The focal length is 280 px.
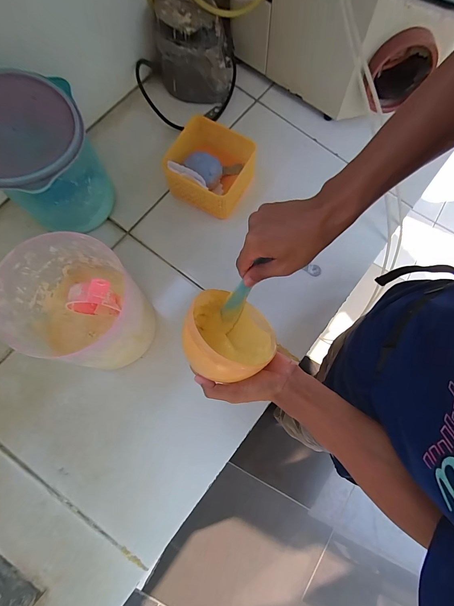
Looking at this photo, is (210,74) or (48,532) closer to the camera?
(48,532)

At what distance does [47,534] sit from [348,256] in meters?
0.678

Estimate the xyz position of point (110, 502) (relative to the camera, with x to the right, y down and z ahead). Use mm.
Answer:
(-181, 320, 420)

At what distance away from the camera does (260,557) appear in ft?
3.312

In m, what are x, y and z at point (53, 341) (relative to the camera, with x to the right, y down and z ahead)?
(-0.262, 0.070, 0.467)

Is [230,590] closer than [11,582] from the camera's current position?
No

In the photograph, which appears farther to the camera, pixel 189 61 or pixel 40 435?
pixel 189 61

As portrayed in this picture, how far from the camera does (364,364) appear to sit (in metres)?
0.362

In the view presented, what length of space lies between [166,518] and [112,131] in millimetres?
721

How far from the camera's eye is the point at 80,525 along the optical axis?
405mm

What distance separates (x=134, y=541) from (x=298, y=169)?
741mm

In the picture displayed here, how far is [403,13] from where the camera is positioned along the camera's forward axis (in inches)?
19.16

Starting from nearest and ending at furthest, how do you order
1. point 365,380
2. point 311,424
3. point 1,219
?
point 311,424 < point 365,380 < point 1,219

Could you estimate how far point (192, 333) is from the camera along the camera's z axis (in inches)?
11.90

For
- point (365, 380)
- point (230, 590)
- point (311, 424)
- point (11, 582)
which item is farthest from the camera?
point (230, 590)

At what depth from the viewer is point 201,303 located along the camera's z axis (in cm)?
36.8

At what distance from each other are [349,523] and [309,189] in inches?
50.30

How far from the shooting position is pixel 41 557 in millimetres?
391

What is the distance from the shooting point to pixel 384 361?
33.1 cm

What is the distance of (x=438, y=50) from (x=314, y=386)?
586 millimetres

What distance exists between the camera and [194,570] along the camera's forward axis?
993 millimetres

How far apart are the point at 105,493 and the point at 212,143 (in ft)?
2.103

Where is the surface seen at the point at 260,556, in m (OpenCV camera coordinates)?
(0.141, 1.073, 1.010)
